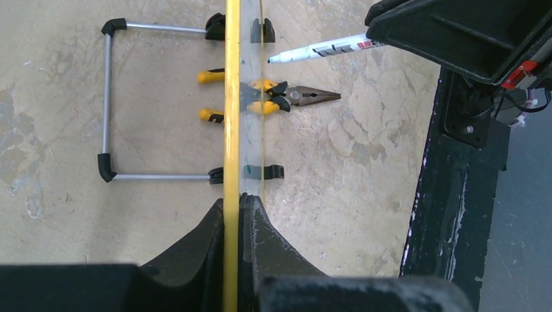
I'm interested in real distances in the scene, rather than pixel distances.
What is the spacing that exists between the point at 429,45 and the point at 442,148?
263mm

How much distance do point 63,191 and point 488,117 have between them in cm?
50.5

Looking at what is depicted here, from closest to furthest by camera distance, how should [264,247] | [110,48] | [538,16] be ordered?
[264,247] → [538,16] → [110,48]

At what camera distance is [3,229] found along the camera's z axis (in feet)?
0.885

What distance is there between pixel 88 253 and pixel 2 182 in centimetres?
9.3

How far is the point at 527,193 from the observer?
47.1cm

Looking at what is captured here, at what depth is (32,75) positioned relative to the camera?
292 mm

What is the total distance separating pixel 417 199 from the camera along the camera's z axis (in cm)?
41.6

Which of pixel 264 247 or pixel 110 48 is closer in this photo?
pixel 264 247

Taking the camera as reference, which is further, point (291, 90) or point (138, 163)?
point (291, 90)

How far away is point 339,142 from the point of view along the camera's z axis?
39.1 cm

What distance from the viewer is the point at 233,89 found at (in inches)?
5.10

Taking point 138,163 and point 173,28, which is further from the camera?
point 173,28

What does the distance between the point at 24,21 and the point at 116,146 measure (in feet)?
0.469

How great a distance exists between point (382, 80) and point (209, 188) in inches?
9.85

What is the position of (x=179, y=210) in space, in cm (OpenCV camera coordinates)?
(-9.2, 5.2, 32.1)

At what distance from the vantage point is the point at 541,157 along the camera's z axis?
490 millimetres

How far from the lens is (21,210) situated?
27.6cm

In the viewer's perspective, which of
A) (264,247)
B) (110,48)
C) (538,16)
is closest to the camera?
(264,247)

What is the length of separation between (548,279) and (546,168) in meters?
0.146

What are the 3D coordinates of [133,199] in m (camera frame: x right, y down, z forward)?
(-0.131, 0.040, 0.308)

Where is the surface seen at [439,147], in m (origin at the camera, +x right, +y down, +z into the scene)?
(0.204, -0.011, 0.437)

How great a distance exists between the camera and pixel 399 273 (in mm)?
394
